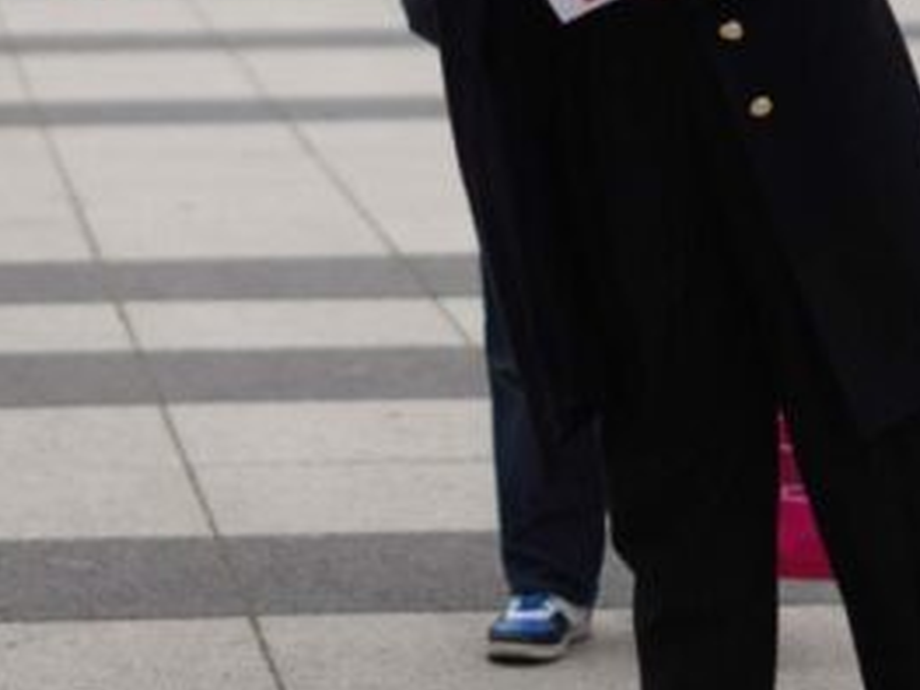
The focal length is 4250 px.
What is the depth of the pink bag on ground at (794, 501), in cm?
546.1
